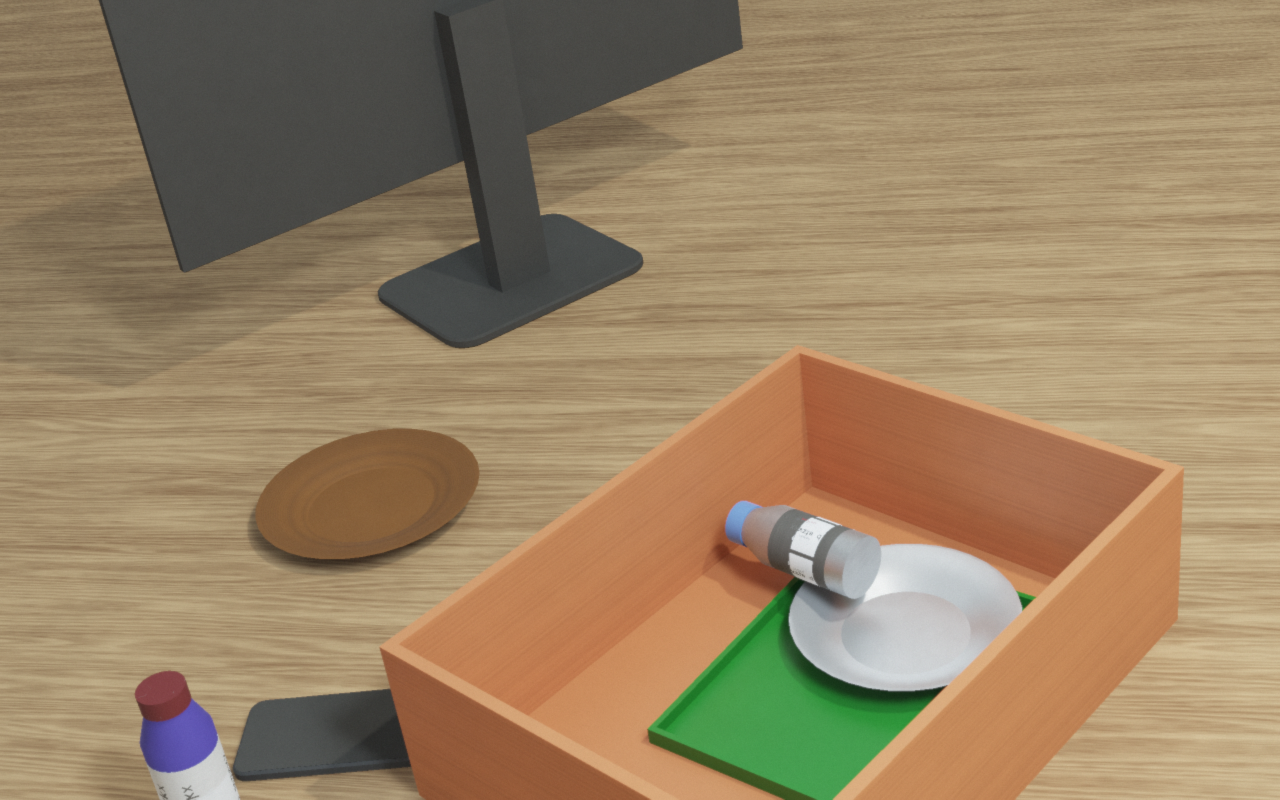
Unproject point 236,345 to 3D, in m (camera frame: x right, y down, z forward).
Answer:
(-0.379, -0.051, 1.616)

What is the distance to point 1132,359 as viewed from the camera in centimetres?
139.2

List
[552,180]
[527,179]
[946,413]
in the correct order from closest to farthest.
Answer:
1. [946,413]
2. [527,179]
3. [552,180]

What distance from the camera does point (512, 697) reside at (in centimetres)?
109.9

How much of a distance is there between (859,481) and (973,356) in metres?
0.230

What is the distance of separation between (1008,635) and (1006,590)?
0.186m

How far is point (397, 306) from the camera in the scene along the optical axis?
1621 millimetres

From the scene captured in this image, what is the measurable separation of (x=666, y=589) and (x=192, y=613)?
35.6 centimetres

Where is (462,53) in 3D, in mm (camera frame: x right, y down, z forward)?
(-154, -301, 1496)

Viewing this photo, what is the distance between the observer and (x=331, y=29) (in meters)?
1.443

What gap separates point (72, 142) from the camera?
2.136 metres

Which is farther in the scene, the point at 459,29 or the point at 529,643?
the point at 459,29

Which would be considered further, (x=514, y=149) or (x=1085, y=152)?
(x=1085, y=152)

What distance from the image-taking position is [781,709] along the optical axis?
1.085m

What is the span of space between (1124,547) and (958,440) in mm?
172

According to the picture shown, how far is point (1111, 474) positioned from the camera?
108.7 centimetres

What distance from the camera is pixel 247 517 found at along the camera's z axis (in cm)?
136.4

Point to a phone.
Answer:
(321, 736)

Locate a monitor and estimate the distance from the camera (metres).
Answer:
(392, 115), 1.507 metres
